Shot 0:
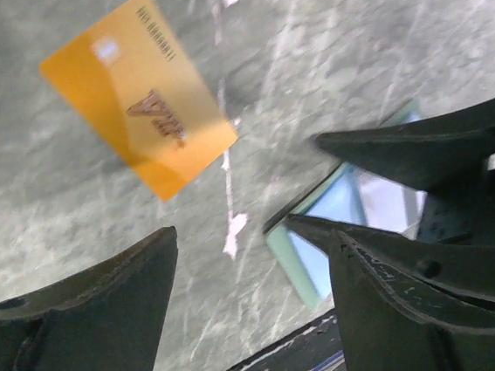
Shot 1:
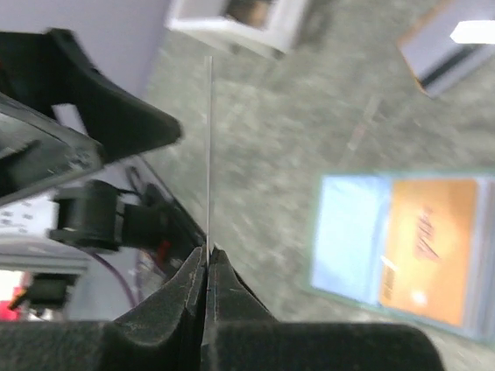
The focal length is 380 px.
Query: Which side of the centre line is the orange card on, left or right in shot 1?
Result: right
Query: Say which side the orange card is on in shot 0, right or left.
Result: left
